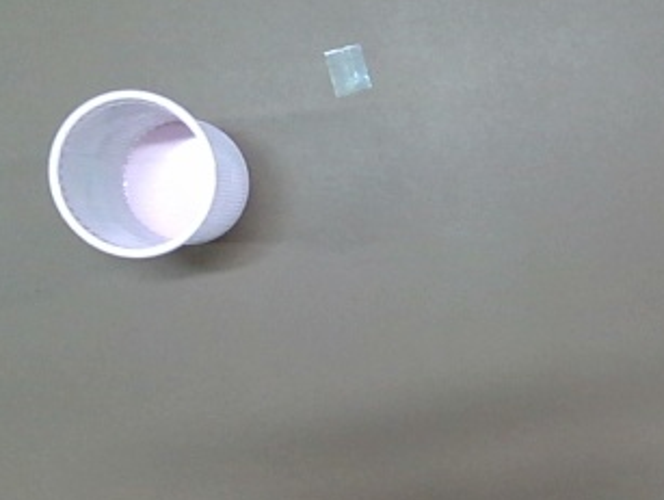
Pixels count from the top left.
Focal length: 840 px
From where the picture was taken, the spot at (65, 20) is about 22.5 inches away.
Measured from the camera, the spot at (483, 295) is 21.7 inches away.
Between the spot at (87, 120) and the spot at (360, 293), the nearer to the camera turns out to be the spot at (87, 120).
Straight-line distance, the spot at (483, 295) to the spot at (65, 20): 12.4 inches.
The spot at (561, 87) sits 21.0 inches from the camera.
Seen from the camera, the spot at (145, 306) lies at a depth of 22.8 inches.
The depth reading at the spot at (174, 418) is 23.0 inches.
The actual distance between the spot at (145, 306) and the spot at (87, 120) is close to 5.7 inches.
